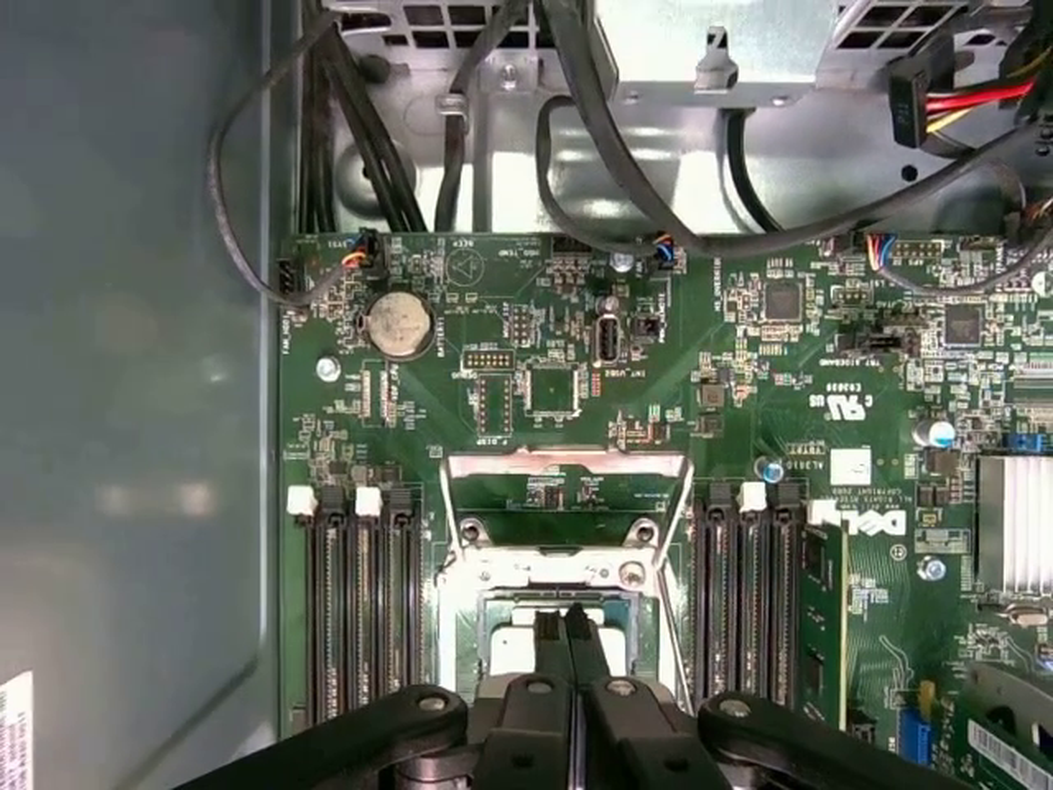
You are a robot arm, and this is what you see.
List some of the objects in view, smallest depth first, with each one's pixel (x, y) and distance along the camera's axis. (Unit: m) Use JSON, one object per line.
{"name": "black cable", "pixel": [573, 46], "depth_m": 0.136}
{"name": "black cable", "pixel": [1032, 259], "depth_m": 0.197}
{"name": "silver heatsink", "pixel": [1015, 492], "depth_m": 0.197}
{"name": "silver capacitor", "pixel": [927, 433], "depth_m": 0.201}
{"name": "green motherboard", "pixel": [785, 478], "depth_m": 0.204}
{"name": "black RAM slot", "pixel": [747, 535], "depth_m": 0.204}
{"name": "black RAM slot", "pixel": [783, 618], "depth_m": 0.205}
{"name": "black RAM slot", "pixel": [315, 537], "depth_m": 0.206}
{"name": "black RAM slot", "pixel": [703, 537], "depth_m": 0.206}
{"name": "black RAM slot", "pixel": [364, 655], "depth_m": 0.209}
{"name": "black cable", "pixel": [736, 150], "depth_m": 0.213}
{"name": "black cable", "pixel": [461, 76], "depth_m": 0.217}
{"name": "black cable", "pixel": [374, 134], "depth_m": 0.217}

